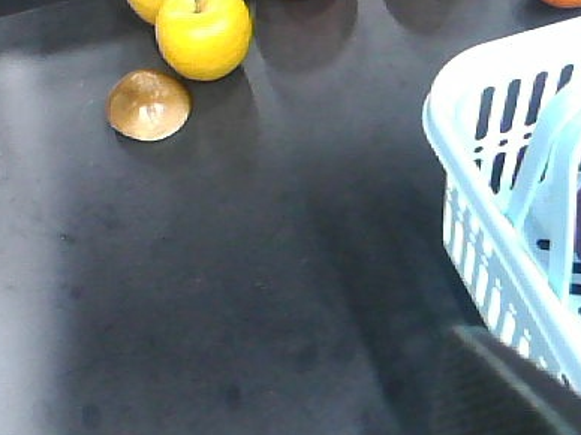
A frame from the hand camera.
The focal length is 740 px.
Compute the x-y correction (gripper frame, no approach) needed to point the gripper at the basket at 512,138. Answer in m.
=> right by 0.198m and down by 0.068m
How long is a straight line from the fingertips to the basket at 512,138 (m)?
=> roughly 0.406m
